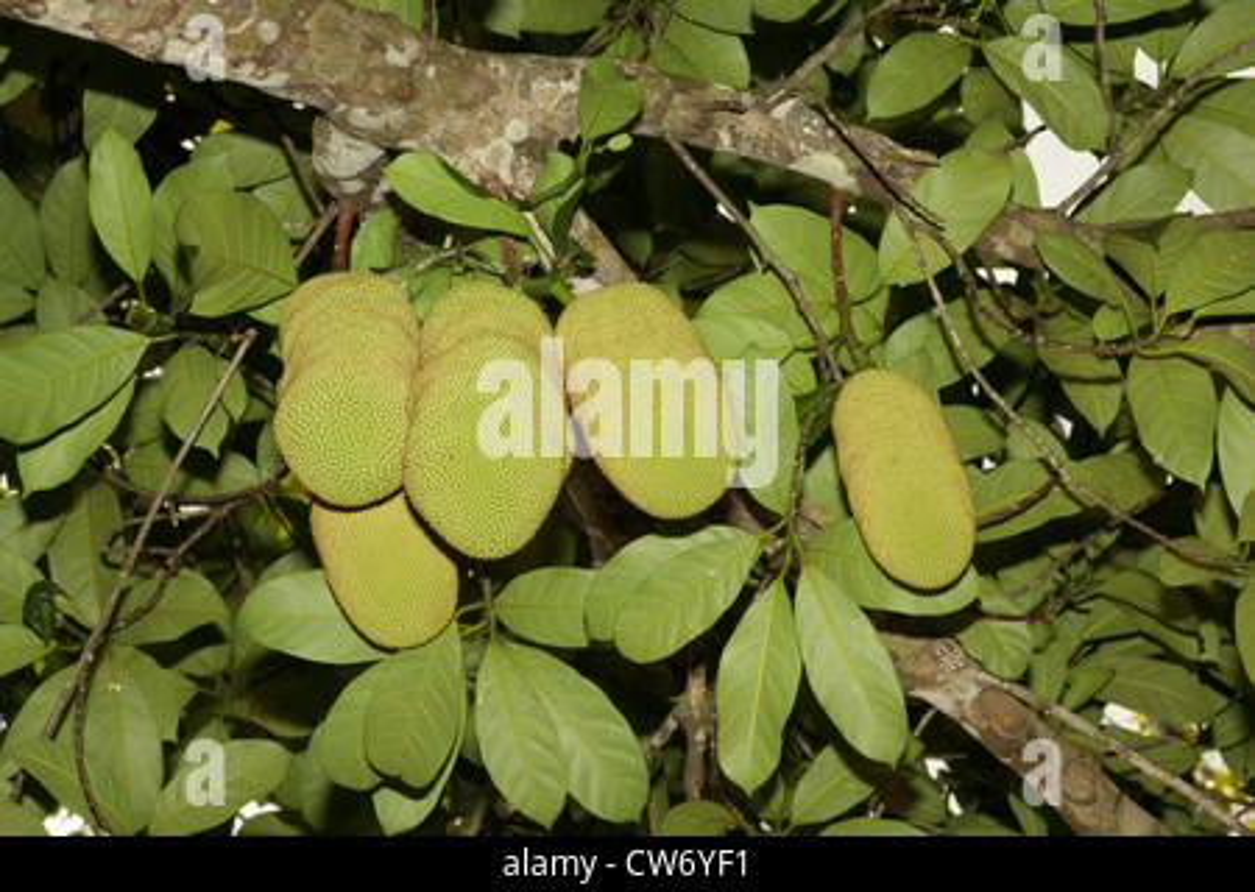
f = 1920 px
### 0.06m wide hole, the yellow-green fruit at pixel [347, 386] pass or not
No.

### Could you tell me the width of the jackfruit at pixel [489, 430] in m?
Maybe 0.15m.

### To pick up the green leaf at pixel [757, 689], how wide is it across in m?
Approximately 0.09m.

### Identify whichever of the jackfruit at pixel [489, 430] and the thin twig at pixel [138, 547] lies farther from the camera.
Farther: the thin twig

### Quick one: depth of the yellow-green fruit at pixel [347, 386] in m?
Roughly 1.90m from the viewpoint.

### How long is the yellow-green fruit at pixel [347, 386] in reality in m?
I'd say 0.23m.

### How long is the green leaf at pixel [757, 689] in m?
I'd say 0.23m.

